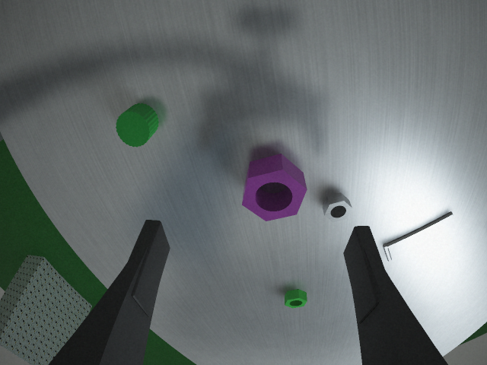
### Where along the depth axis is the nut seen at [277, 200], counting from the camera?
around 0.150 m

### Please report the distance between the lens and the hex key.
around 0.171 m

### What left-right shift would put the TCP in line with the nut seen at [277, 200]?
right 0.012 m

### Side offset from my fingertips to the cap?
left 0.063 m

### lateral offset of the hex key from the gripper fingers?
right 0.124 m

